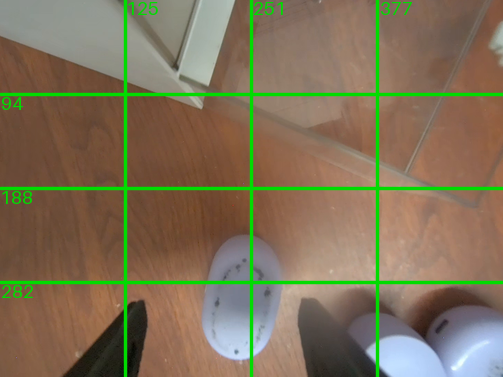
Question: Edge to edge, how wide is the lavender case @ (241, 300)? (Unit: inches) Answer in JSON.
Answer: {"value_in": 1.5}

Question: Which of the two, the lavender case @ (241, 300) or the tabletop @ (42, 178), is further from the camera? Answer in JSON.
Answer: {"value": "tabletop"}

